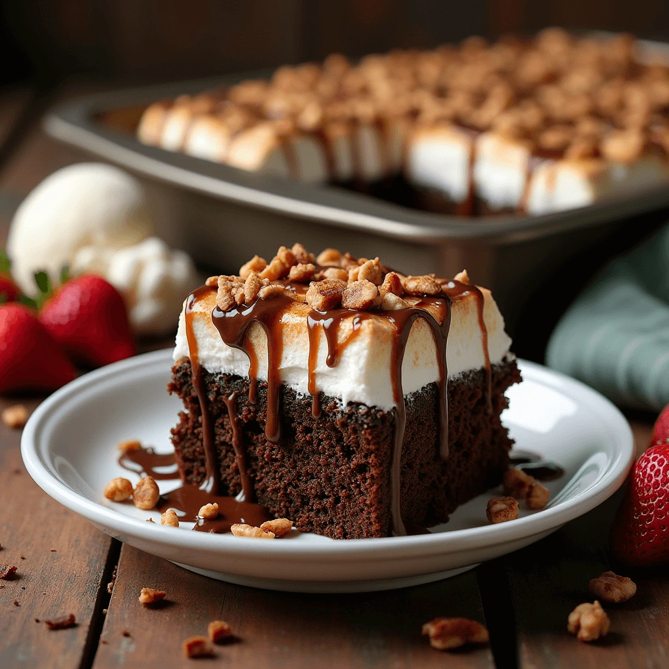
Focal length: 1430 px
I'd like to know the distance between the point at (x=657, y=472) and the chopped walnut piece at (x=454, y=633). Measure in meters. Number only.

0.073

Estimate the camera's range to the slice of chocolate cake at (x=342, y=391). Measure in meters. Number only.

0.375

Is the scoop of vanilla ice cream at (x=75, y=220) nearer than 0.9 m to the camera or not? Yes or no?

yes

which one closer to camera, the red strawberry at (x=89, y=321) or the chopped walnut piece at (x=454, y=633)?

chopped walnut piece

Depth of the point at (x=657, y=472) from the viewer (meters)? Number only.

0.379

Which is farther away in this picture, the point at (x=8, y=182) or the point at (x=596, y=283)?

point at (x=8, y=182)

How far off is the point at (x=504, y=176) from whoever took this picture (meters)? Number only.

0.598

